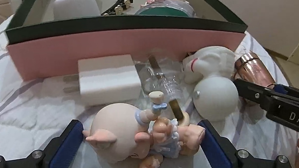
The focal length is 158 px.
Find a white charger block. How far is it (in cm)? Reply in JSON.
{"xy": [108, 81], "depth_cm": 12.3}
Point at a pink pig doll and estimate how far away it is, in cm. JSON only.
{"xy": [139, 137], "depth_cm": 8.6}
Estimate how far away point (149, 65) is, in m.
0.158
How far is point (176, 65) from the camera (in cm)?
16.9
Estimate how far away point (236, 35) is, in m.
0.174
